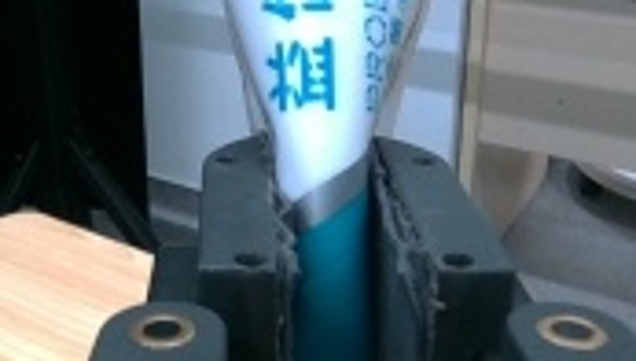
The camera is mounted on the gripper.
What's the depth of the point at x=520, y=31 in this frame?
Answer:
About 53 in
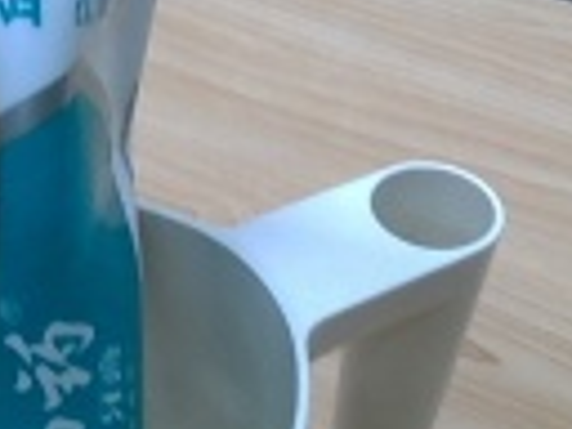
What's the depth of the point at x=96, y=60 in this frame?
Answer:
About 4 in
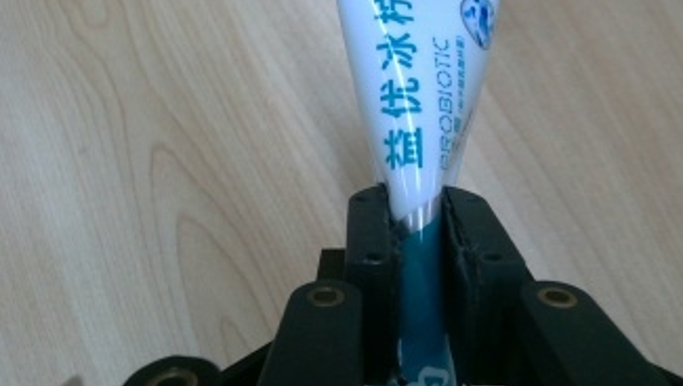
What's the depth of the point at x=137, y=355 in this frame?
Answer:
About 6 in
